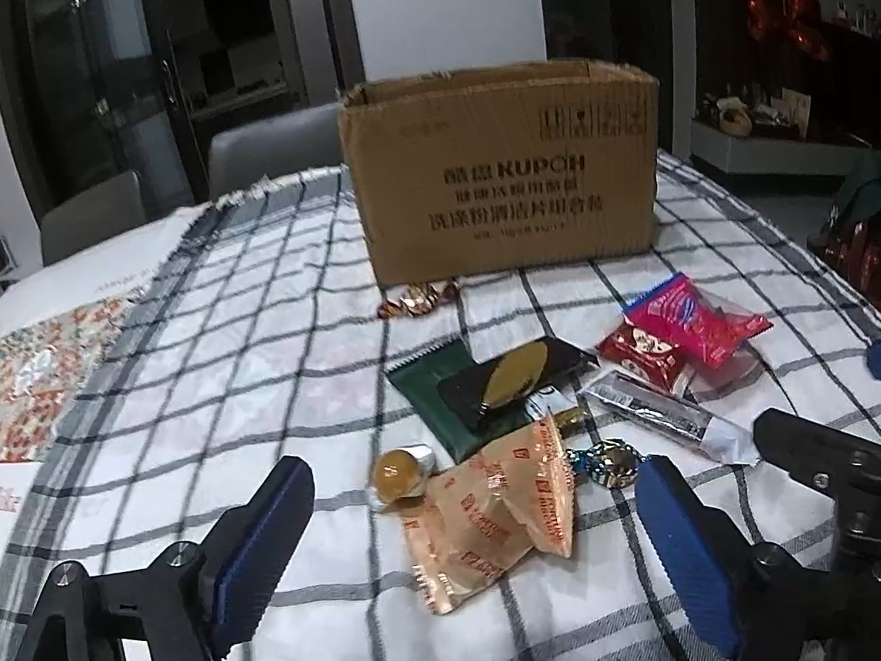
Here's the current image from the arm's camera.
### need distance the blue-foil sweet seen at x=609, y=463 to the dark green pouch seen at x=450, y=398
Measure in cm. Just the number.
9.0

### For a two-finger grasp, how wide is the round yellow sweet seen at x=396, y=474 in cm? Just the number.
3.2

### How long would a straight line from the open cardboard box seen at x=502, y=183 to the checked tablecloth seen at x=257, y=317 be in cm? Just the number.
23.2

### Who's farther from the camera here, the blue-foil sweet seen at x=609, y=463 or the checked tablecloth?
checked tablecloth

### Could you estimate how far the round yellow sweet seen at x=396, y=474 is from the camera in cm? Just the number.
21.1

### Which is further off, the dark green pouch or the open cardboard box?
open cardboard box

